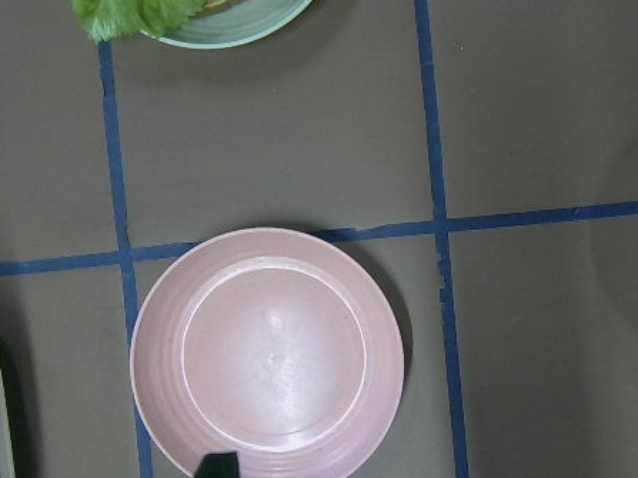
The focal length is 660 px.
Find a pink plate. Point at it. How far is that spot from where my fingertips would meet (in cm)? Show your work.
Where the fingertips would meet: pixel (437, 464), depth ≈ 16.0 cm
Pink plate: pixel (266, 341), depth ≈ 50.6 cm
Forward = object depth − fingertip depth = 50.6 − 16.0 = 34.6 cm
Right of the fingertips ≈ -10.4 cm
Down from the fingertips ≈ 3.0 cm
Total distance = √(forward² + right² + down²) = √(34.6² + (-10.4)² + 3.0²) = 36.3 cm
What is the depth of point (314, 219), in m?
0.505
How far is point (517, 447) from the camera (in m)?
0.502
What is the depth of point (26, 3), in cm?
50.9
